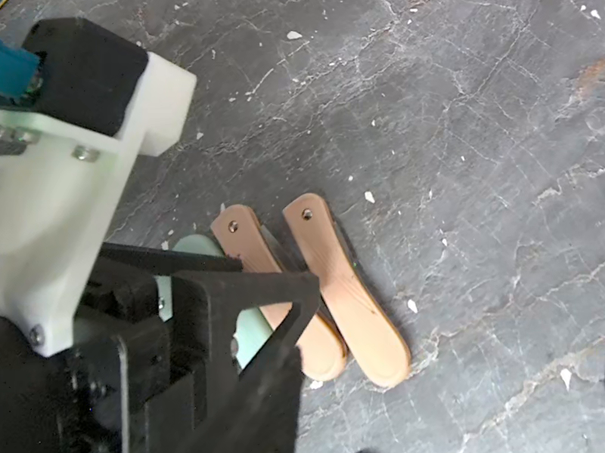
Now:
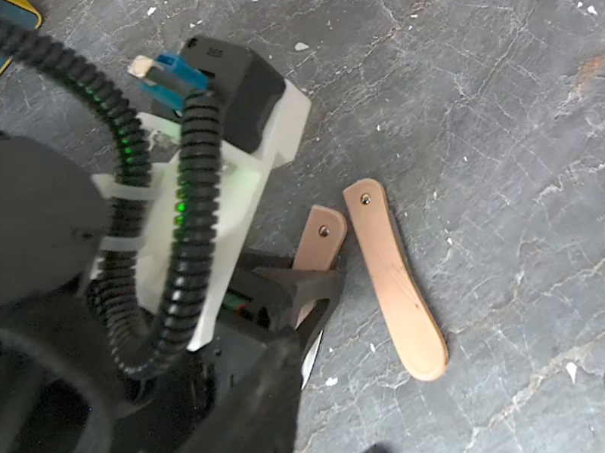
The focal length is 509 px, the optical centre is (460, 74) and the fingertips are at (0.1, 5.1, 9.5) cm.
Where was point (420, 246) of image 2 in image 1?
[414, 246]
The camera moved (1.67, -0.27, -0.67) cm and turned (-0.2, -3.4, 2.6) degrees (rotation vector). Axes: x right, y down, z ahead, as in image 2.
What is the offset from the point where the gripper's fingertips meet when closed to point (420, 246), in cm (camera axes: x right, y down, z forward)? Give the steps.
In image 1: (414, 246)
Lens distortion: small
Corrected for the turn = (414, 246) rotated by (0.2, 3.4, -2.6) degrees = (452, 245)
Shift in x = 452 - 420 = 32 px
Pixels from centre = 452 - 460 = -8 px
Depth = (focal length * move right - pixels from centre * move ahead) / shift = (509 * 1.67 - (-8) * (-0.67)) / 32 = (850.03 - 5.36) / 32 = 844.67 / 32 = 26.4 cm
Right of the camera: about -2.0 cm
Down from the camera: about 8.3 cm
Offset = (right, down, depth) - fingertips = (-2.0, 8.3, 26.4) - (0.1, 5.1, 9.5) = (-2.1, 3.2, 16.9) cm
Between the fingers? no
